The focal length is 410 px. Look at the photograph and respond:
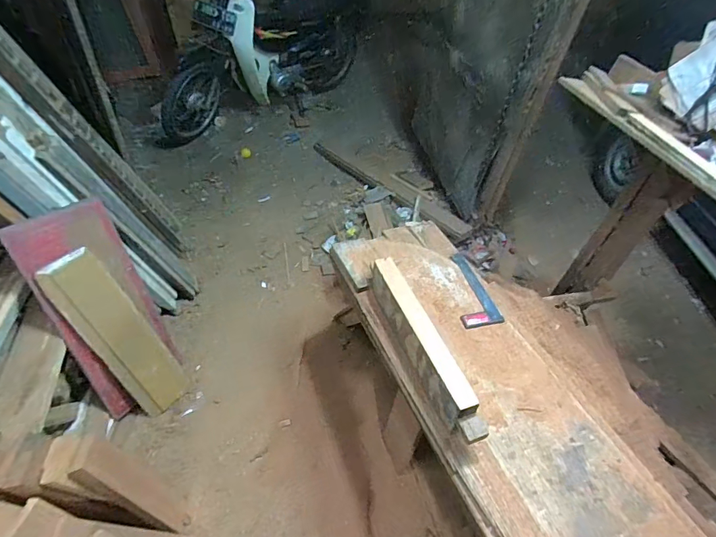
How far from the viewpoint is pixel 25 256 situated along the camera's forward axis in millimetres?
1209

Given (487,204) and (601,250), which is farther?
(487,204)

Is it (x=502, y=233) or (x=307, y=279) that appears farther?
(x=502, y=233)

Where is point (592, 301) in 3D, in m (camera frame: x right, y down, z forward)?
(0.876, 0.122, 1.532)

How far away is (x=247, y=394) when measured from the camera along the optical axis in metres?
1.668

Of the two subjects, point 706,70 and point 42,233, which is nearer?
point 706,70

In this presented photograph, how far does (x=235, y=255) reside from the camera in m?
2.179

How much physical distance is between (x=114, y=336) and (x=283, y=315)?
71.3 centimetres

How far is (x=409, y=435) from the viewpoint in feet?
4.911

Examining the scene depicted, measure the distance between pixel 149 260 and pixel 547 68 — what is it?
1767 millimetres

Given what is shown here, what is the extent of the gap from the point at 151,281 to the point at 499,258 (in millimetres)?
1863

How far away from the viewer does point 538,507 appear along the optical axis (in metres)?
0.838

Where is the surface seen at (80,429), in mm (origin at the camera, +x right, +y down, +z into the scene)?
(-955, 554, 1413)

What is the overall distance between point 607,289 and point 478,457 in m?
0.987

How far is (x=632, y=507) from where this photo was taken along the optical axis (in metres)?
0.855

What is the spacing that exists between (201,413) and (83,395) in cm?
39.9

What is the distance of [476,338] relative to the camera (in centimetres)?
114.5

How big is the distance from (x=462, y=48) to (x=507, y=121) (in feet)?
1.858

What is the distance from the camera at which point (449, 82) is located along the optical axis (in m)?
2.311

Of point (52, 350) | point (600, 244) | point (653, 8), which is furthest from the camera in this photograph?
point (600, 244)

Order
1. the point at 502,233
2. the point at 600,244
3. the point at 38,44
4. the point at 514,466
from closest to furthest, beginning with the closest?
the point at 514,466
the point at 600,244
the point at 38,44
the point at 502,233

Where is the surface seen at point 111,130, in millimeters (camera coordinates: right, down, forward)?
(-1208, -676, 2011)

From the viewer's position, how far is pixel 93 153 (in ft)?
4.825
